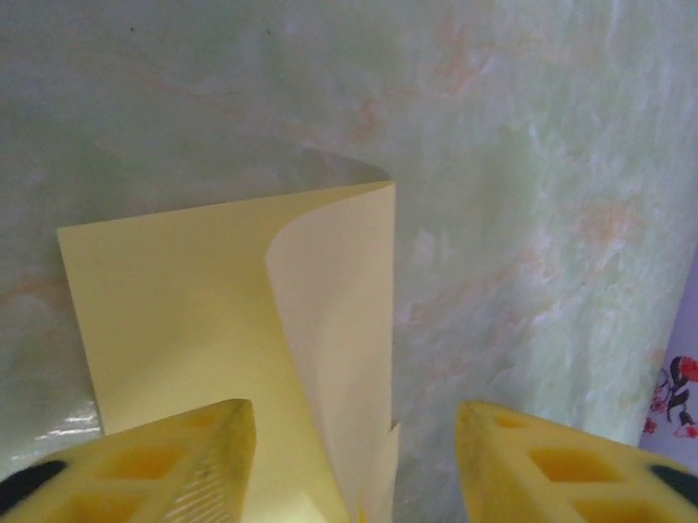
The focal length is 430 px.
| point <544, 239> z-depth | 0.236m. |
| line length point <544, 239> to point <47, 213> | 0.226m. |
| closest between point <478, 134> and point <135, 363> | Point <135, 363>. |
| sensor-to-point <24, 366> distance | 0.089m. |
| farther of point <171, 50> and point <156, 448> | Point <171, 50>. |
| point <47, 213> observed depth | 0.085m. |
